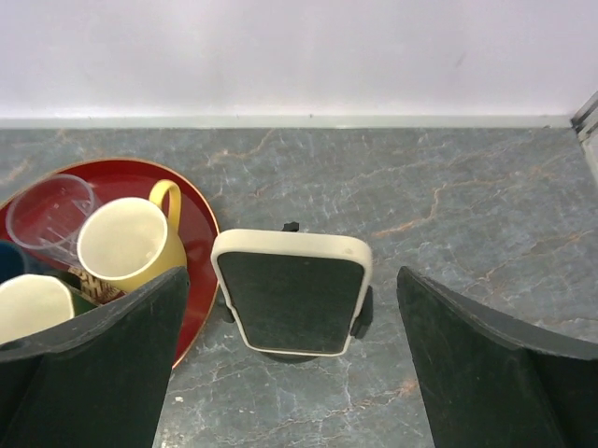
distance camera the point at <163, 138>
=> Around 51.1 centimeters
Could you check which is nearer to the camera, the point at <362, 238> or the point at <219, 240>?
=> The point at <219, 240>
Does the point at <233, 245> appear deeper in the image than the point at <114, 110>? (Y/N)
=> N
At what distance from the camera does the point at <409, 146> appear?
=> Around 49.4 centimeters
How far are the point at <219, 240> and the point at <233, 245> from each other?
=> Around 0.8 centimeters
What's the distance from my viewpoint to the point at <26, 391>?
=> Around 6.1 centimeters
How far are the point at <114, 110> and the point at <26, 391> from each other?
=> Around 55.5 centimeters
